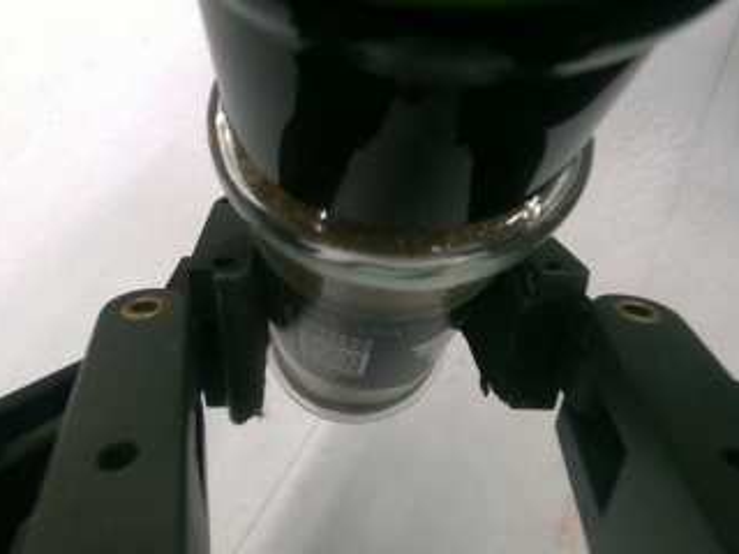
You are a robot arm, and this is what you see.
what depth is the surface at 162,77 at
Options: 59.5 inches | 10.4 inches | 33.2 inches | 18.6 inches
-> 10.4 inches
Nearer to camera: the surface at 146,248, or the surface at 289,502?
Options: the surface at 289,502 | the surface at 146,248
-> the surface at 289,502
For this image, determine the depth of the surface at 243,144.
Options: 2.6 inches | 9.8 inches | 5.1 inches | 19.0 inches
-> 2.6 inches
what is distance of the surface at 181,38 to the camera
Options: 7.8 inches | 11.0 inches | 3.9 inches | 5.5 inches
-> 11.0 inches
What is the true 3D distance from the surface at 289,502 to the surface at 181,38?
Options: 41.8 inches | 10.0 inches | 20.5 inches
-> 10.0 inches
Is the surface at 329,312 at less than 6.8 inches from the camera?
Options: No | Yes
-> Yes
